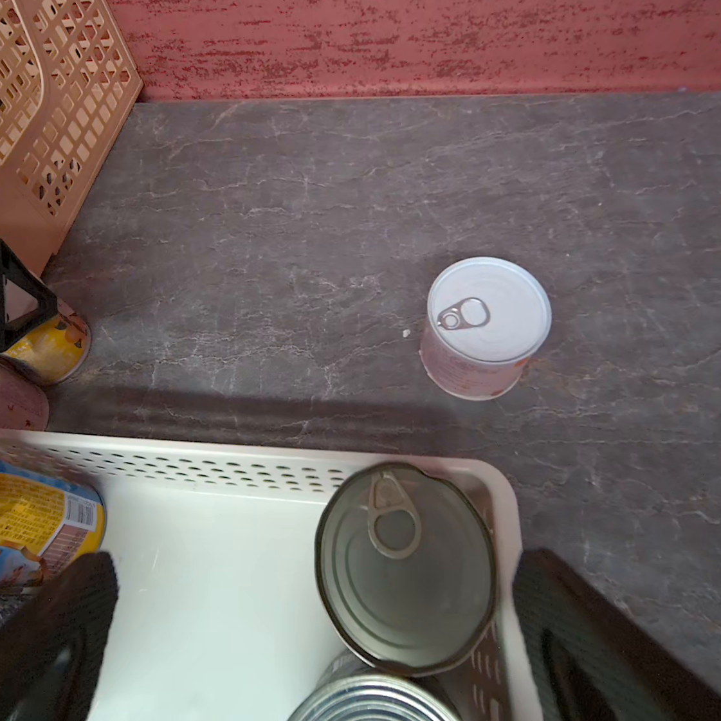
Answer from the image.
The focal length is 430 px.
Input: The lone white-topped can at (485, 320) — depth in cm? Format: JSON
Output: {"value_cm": 27.9}
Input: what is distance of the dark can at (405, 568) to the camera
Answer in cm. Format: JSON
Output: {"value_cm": 17.8}
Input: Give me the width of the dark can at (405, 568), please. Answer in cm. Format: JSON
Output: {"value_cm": 7.4}
